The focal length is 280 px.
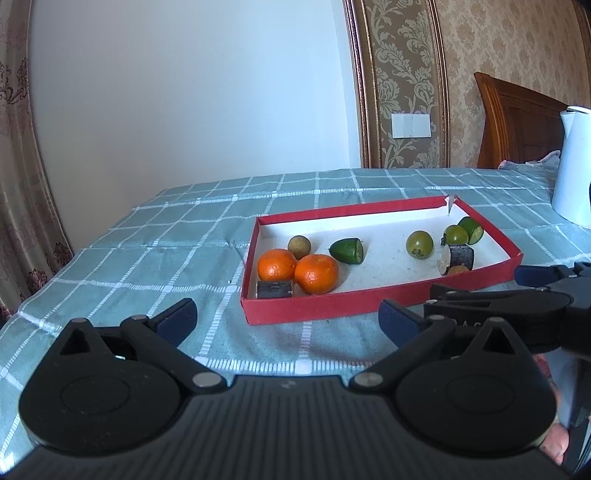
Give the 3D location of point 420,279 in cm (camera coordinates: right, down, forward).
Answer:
(14.7, 5.2, 27.8)

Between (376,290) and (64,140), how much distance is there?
115.3 centimetres

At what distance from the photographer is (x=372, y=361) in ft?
0.643

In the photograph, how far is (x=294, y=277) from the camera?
0.284 meters

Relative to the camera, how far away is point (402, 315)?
0.360 ft

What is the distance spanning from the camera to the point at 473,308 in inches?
5.18

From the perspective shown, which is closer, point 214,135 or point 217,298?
point 217,298

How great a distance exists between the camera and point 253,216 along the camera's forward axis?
1.615 ft

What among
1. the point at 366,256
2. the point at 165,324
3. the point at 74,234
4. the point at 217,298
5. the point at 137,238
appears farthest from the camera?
the point at 74,234

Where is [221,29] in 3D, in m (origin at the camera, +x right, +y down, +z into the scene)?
(-0.226, -0.688, 0.723)

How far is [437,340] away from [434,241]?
307 mm

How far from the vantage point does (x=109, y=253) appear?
0.420 meters

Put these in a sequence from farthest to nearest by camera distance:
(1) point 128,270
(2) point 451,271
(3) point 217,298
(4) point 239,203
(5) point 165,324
1. (4) point 239,203
2. (1) point 128,270
3. (3) point 217,298
4. (2) point 451,271
5. (5) point 165,324

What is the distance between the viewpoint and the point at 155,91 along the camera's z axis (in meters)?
0.775

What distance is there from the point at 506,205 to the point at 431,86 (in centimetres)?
64.7

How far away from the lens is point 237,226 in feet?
1.510

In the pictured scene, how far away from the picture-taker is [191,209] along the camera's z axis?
0.574m

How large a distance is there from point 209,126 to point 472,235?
837mm

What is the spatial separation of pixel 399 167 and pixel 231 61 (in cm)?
70.1

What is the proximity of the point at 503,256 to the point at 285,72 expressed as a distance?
0.847 m

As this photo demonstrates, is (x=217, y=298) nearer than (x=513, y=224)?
Yes

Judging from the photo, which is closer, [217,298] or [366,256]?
[217,298]

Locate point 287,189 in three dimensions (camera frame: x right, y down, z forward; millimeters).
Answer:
(0, -97, 612)
